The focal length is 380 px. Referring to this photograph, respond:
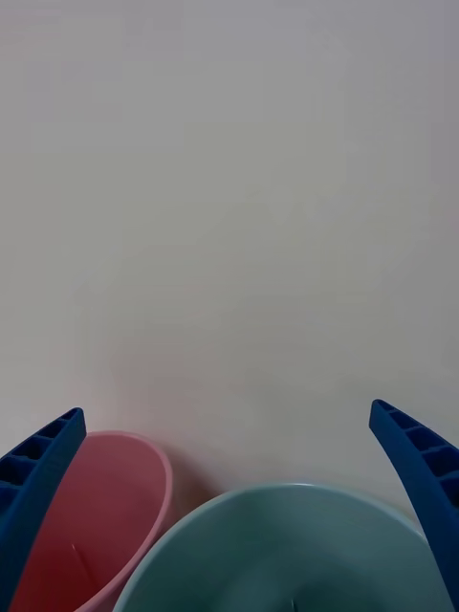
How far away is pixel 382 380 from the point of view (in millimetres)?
215

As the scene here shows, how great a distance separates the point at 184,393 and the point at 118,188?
0.158 meters

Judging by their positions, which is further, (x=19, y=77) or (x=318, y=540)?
(x=19, y=77)

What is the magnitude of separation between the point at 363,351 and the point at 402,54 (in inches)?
5.76

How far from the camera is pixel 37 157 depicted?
0.281m

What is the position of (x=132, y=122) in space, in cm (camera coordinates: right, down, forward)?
(-5.9, -11.8, 23.7)

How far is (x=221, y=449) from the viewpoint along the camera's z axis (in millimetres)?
296

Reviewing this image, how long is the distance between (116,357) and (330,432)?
0.183 m

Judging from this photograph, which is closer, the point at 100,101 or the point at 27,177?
the point at 100,101

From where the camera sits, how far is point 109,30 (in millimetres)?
225

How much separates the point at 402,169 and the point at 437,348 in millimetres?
93

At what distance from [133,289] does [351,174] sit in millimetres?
168

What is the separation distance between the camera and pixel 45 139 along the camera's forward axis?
0.273 m

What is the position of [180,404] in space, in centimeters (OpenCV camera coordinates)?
(-3.6, 7.6, 30.0)

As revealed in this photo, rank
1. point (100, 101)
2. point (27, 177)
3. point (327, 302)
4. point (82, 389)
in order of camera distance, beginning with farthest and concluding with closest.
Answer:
1. point (82, 389)
2. point (27, 177)
3. point (100, 101)
4. point (327, 302)

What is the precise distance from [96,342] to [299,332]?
18.7cm

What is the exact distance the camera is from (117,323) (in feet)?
0.993

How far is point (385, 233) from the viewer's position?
7.49 inches

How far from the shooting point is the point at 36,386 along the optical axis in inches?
16.10

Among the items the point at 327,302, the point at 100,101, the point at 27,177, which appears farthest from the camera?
the point at 27,177

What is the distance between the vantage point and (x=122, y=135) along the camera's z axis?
0.795ft

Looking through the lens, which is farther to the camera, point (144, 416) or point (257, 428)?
point (144, 416)

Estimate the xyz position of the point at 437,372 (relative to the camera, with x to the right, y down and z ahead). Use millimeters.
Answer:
(113, 34, 199)
